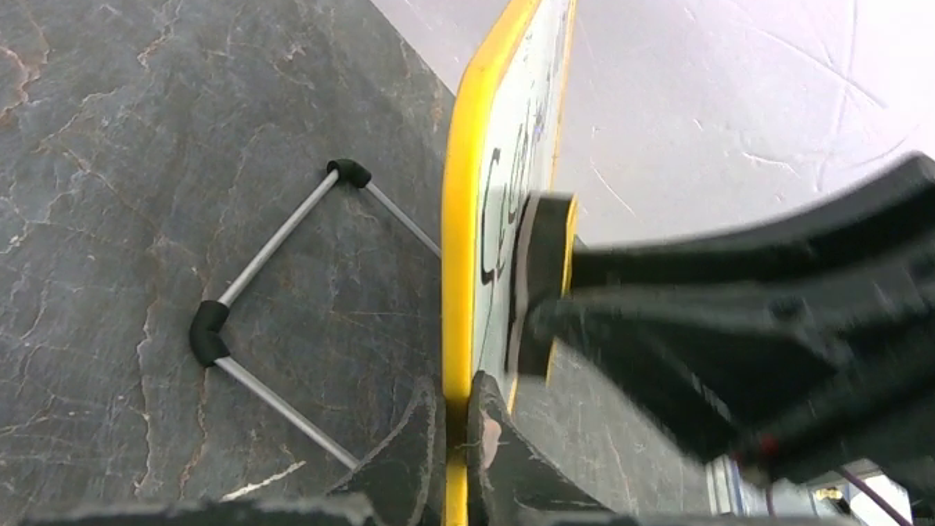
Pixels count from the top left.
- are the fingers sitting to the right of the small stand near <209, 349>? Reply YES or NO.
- YES.
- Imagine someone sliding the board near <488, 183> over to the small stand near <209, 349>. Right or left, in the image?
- Left.
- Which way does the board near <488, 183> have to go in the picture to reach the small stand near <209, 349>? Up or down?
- Down.
